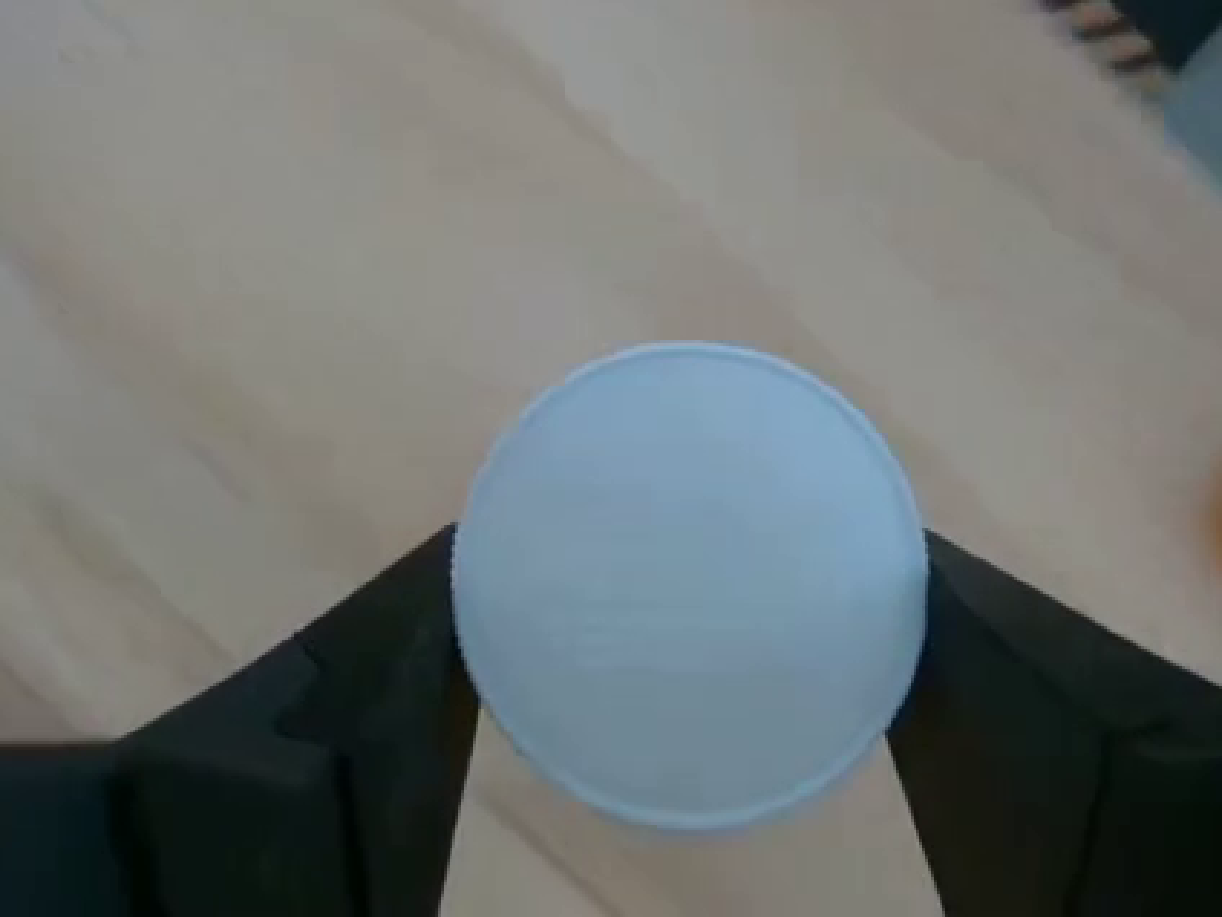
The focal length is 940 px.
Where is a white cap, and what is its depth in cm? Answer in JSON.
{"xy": [690, 572], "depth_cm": 9.0}
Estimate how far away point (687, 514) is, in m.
0.090
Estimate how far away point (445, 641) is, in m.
0.087
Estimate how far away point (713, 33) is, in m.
0.198
